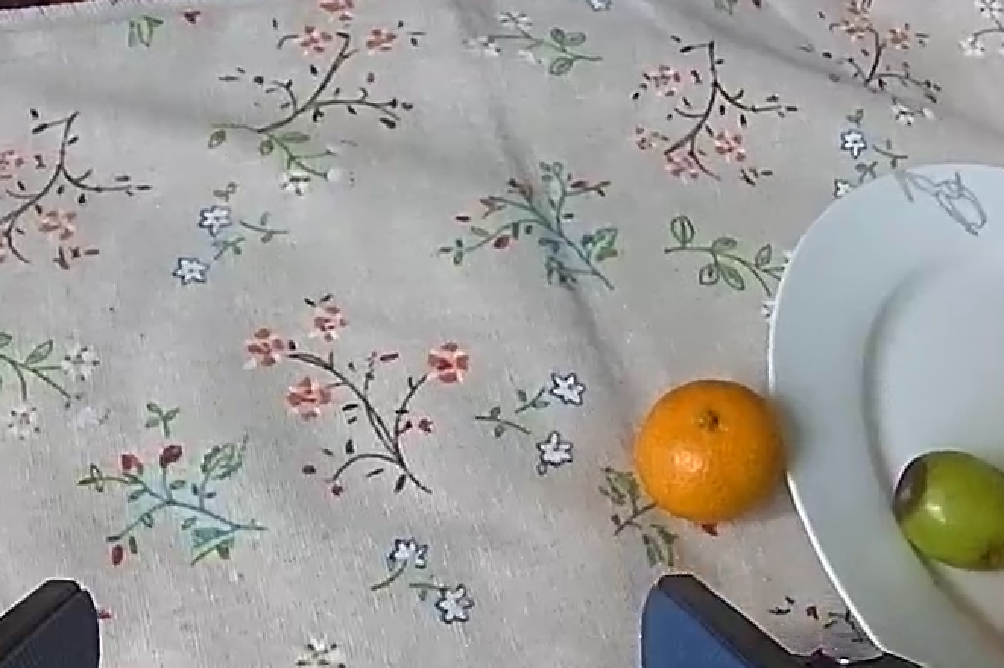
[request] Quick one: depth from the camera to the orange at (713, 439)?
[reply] 24.6 centimetres
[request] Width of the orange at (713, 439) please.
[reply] 3.5 centimetres
